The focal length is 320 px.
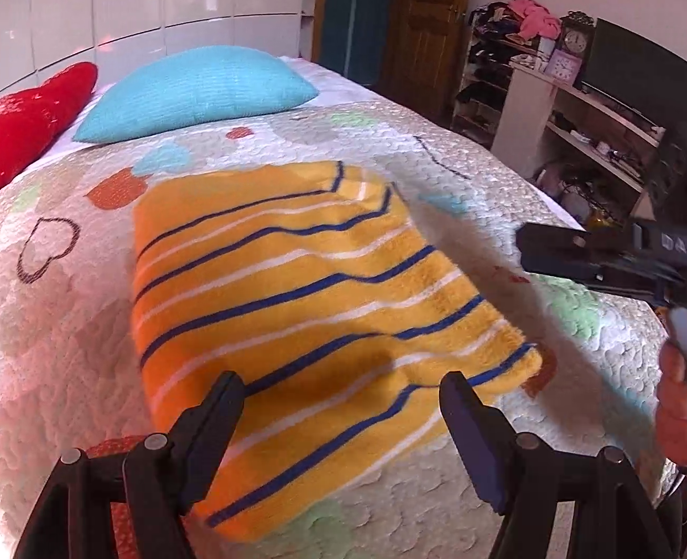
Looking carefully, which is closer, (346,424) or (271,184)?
(346,424)

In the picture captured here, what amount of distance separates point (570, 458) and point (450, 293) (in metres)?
0.137

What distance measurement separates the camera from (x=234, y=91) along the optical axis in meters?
0.449

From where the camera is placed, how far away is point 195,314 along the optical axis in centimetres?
15.4

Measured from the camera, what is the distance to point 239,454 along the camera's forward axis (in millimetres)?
117

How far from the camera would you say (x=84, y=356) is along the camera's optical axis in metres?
0.183

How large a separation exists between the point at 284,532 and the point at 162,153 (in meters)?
0.474

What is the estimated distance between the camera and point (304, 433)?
0.429ft

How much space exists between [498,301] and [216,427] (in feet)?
0.792

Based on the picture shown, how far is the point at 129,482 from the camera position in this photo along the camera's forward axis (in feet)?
0.171

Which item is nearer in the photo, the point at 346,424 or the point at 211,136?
the point at 346,424

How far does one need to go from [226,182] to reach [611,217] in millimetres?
1592

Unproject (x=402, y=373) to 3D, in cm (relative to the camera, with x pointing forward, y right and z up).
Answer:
(15.6, 3.0, -4.7)

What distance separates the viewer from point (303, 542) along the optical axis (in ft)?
0.416

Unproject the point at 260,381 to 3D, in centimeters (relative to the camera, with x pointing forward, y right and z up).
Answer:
(13.9, -3.8, -4.6)

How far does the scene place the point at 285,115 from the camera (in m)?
0.509

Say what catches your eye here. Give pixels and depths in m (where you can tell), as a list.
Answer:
- wooden door (425, 10)
- dark screen (612, 89)
- blue pillow (199, 89): 0.424 m
- quilted bed (31, 357)

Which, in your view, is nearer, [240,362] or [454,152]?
[240,362]
